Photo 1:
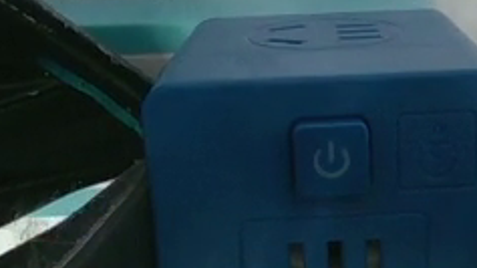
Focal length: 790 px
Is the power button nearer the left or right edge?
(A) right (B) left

(A) right

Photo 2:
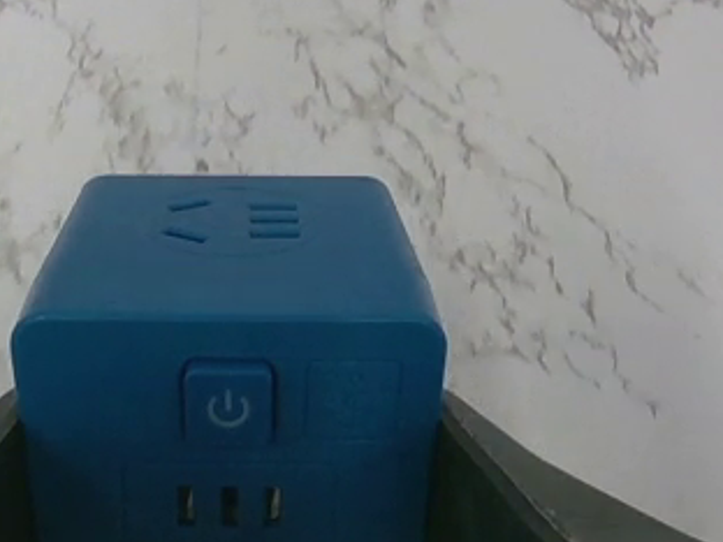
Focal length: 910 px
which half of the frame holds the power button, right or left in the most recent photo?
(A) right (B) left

(B) left

